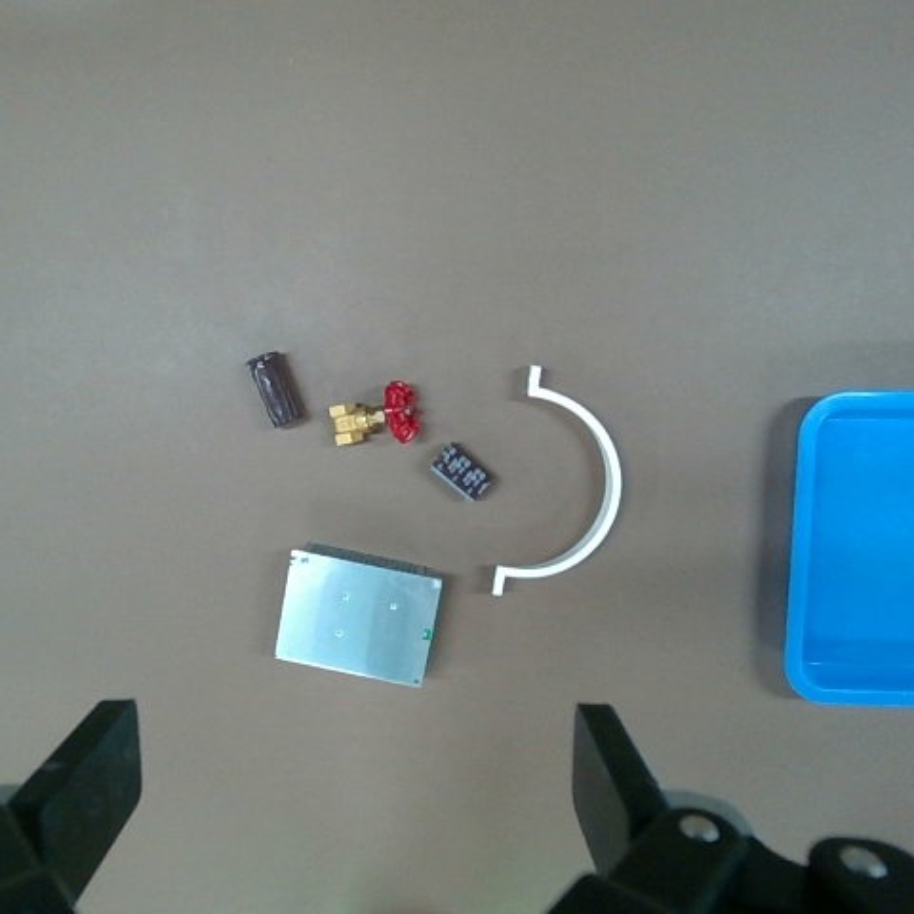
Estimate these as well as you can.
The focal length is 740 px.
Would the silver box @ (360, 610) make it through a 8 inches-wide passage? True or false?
true
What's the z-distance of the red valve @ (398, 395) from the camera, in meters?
The depth is 0.608 meters.
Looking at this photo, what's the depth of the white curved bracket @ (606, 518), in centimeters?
That's 62.0 centimeters.
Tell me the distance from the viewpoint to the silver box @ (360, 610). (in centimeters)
The depth is 62.8 centimeters.
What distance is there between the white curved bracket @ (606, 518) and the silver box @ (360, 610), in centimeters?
Straight line: 22.1 centimeters.
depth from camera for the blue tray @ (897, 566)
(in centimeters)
About 63.0 centimeters.
